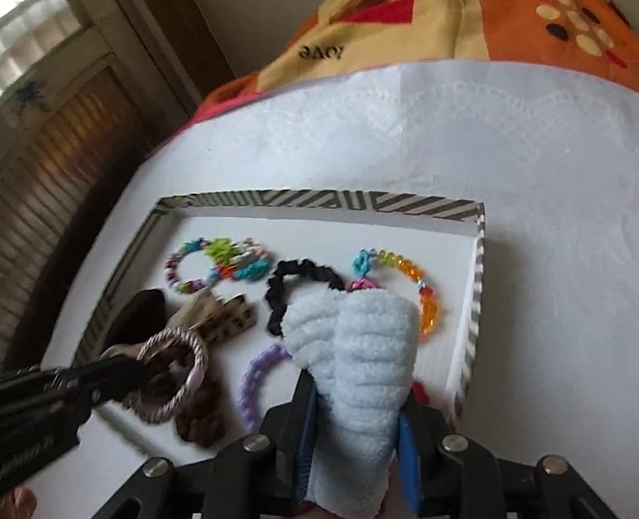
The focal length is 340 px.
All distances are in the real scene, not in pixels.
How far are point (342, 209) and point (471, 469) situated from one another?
0.221m

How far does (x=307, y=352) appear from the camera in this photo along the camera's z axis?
11.3 centimetres

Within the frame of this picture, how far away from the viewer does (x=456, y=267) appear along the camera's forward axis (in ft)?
0.716

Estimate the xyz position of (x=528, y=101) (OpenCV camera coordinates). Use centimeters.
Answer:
(17.3, -14.2, 22.1)

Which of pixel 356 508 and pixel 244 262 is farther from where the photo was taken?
pixel 244 262

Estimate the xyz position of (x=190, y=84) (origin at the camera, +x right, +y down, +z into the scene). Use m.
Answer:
(-0.291, -0.393, 0.630)

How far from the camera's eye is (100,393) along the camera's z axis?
0.135 meters

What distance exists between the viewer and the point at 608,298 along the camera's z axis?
0.163 m

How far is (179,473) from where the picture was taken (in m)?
0.064

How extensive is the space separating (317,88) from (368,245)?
18.8 cm

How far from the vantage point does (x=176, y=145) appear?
0.409m

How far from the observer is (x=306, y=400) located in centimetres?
9.4

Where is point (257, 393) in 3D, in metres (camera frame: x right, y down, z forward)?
(-0.044, 0.090, 0.212)

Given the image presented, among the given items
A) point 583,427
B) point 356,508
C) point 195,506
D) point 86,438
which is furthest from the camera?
point 86,438

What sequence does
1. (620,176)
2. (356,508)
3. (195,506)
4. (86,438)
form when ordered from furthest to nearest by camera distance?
1. (86,438)
2. (620,176)
3. (356,508)
4. (195,506)

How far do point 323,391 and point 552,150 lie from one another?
0.254m

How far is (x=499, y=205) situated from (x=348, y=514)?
229 mm

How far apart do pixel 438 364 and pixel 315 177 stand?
0.611ft

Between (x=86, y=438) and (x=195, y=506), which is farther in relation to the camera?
(x=86, y=438)

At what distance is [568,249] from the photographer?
0.193 meters

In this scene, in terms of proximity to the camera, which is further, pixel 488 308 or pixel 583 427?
pixel 488 308

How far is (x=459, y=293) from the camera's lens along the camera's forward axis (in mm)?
206
